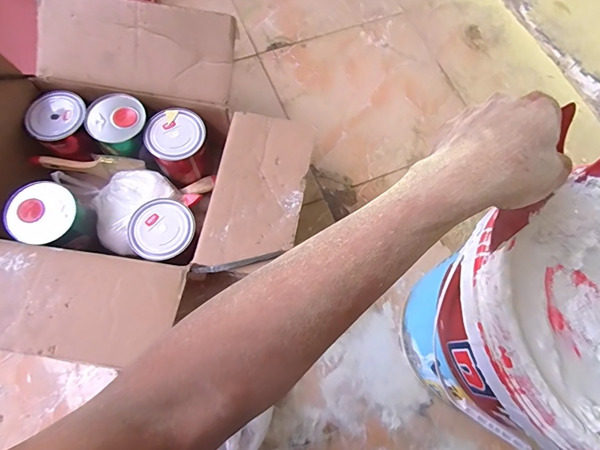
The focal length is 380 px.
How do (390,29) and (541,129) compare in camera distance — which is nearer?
(541,129)

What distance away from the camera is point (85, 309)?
20.64 inches

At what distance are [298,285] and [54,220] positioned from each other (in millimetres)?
515

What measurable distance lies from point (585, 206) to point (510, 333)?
15.6 cm

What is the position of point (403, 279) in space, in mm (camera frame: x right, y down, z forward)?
(201, 106, 727)

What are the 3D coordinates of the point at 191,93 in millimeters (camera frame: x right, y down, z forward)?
(-191, -233, 662)

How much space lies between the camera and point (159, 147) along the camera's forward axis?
2.163 feet

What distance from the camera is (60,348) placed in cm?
50.2

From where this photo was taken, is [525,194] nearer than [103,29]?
Yes

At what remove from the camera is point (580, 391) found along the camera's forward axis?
0.335m

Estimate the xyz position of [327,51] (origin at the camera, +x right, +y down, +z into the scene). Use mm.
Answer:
(66, -421, 909)

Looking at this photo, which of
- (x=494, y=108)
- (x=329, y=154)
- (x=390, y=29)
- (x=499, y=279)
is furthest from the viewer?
(x=390, y=29)

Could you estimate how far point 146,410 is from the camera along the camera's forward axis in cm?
22.8

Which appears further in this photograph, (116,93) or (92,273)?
(116,93)

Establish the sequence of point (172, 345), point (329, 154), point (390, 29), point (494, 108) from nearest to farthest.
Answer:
1. point (172, 345)
2. point (494, 108)
3. point (329, 154)
4. point (390, 29)

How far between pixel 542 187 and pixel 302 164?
41.1 centimetres

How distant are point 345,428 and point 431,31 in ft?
3.032

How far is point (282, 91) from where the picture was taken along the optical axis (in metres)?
0.867

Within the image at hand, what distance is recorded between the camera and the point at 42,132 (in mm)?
662

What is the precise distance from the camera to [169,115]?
0.674m

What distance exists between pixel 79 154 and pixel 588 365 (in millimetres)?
832

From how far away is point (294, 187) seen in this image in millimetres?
609

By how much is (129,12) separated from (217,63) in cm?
16.2
